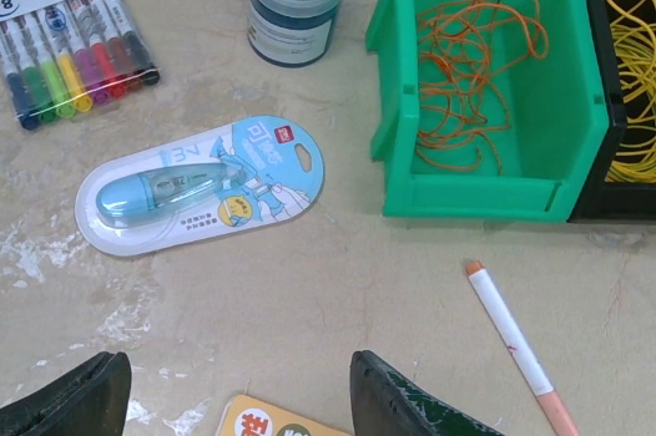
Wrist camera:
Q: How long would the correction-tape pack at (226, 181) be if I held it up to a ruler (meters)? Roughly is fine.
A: 0.17 m
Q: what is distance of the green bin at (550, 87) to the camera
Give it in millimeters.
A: 344 mm
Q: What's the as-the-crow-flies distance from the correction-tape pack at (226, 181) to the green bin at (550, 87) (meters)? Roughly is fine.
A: 0.22 m
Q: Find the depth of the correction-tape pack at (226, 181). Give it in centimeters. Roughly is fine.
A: 36 cm
